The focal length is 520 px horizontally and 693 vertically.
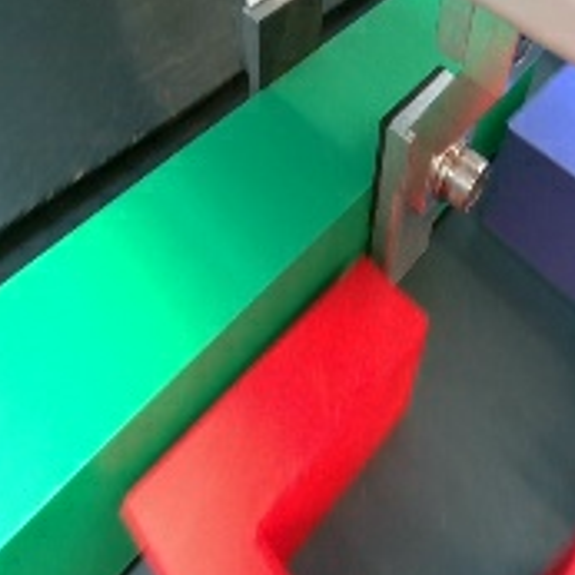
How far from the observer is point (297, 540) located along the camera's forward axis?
0.115 metres

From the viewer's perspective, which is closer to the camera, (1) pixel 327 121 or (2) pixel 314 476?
(2) pixel 314 476

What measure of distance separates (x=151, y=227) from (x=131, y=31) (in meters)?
0.074

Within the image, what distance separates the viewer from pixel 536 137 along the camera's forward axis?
14.6cm

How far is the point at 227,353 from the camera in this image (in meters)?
0.119

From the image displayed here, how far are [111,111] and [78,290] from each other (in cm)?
7.0

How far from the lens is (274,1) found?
14.6 centimetres

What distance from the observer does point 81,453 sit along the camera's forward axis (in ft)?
0.329

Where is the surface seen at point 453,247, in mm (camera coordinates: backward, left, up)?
(-166, -54, 10)

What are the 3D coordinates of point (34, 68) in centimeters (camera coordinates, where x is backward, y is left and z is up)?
(-16.1, 7.7, 5.0)

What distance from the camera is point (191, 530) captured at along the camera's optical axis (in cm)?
9.2

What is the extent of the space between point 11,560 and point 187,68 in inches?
5.24

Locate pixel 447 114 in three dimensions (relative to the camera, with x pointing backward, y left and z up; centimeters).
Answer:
(-12.7, -3.9, 3.2)

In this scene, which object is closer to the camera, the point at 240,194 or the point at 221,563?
the point at 221,563

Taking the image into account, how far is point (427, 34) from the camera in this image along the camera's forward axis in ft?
0.561

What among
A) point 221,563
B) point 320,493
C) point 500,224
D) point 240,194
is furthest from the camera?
point 500,224

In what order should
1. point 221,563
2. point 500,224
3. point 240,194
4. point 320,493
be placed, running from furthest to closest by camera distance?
1. point 500,224
2. point 240,194
3. point 320,493
4. point 221,563

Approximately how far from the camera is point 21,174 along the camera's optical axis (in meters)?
0.158

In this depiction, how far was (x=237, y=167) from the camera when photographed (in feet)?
0.455

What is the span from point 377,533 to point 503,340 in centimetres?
5.9

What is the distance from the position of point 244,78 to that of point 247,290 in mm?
104

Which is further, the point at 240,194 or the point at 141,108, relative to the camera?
the point at 141,108

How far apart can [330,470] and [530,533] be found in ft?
0.169
